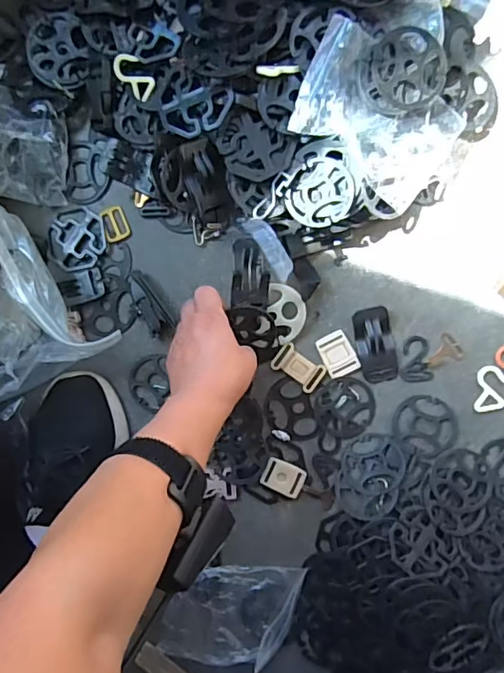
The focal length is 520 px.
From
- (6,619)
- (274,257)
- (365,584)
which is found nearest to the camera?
(6,619)

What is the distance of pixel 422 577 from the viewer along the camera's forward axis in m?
0.485

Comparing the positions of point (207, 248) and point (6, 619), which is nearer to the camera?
point (6, 619)

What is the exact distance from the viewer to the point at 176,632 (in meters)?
0.527

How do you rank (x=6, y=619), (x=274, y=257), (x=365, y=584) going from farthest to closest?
(x=365, y=584), (x=274, y=257), (x=6, y=619)

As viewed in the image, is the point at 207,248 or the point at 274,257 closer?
the point at 274,257

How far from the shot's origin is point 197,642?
0.528m

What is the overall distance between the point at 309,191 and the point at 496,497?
33.8 centimetres

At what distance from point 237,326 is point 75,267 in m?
0.178

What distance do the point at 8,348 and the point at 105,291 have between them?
4.30 inches

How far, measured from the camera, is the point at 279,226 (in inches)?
18.97

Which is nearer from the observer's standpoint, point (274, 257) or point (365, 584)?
point (274, 257)

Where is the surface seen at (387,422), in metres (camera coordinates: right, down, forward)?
(0.131, 0.085, 0.515)

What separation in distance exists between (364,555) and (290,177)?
1.178 ft

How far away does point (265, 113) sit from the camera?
18.90 inches

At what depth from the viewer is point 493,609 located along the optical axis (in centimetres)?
50.2

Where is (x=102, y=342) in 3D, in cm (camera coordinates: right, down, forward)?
(-13.9, 0.7, 47.3)

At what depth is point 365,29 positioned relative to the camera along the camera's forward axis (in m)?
0.481

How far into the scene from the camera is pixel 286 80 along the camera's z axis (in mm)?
479

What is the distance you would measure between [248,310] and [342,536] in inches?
9.63

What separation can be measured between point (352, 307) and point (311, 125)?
167mm

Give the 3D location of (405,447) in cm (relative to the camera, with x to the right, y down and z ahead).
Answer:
(14.7, 10.9, 51.0)

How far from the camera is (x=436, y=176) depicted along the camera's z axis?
1.660ft
